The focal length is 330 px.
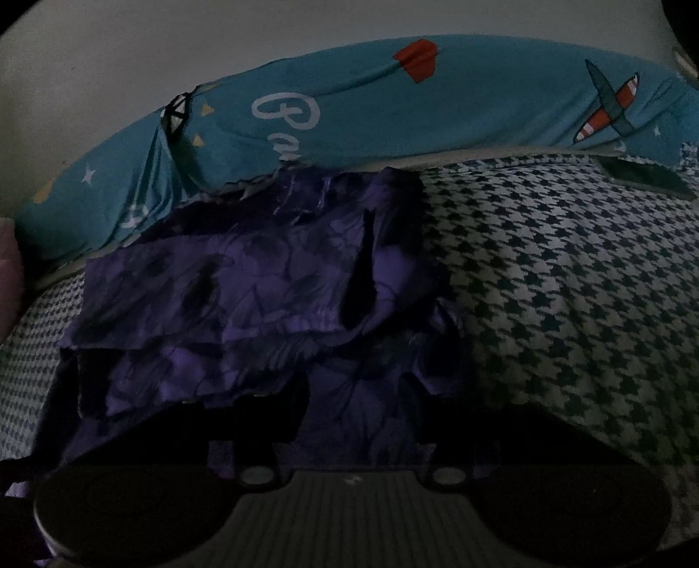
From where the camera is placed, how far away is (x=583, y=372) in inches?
6.82

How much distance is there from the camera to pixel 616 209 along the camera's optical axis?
25.4 cm

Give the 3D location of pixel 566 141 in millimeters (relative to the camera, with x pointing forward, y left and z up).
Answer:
(340, -299, 226)

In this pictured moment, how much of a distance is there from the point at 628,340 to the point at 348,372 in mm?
209

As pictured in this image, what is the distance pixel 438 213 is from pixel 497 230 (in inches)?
2.39

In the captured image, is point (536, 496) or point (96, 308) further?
point (96, 308)

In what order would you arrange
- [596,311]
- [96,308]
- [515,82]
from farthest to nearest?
[515,82], [96,308], [596,311]

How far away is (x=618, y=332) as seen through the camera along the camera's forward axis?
181mm

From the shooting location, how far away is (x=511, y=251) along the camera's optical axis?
0.832 feet

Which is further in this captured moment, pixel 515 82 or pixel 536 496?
pixel 515 82

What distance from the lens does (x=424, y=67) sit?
31.2cm

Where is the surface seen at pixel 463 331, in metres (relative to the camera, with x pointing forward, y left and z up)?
(0.215, -0.076, -0.019)

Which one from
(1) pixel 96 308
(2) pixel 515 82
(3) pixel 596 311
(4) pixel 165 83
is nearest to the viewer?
(3) pixel 596 311

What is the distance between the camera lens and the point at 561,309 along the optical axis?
206mm

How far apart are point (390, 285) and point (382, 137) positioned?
0.239 m

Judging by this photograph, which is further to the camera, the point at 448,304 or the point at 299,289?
the point at 299,289

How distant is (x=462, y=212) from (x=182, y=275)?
0.911ft

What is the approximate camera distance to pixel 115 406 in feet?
0.729

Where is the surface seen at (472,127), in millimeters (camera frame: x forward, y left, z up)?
(347, -151, 221)

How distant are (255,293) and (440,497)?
9.08 inches

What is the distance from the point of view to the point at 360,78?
32.2 centimetres

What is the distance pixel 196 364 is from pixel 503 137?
1.407 feet

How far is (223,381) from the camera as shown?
0.227m
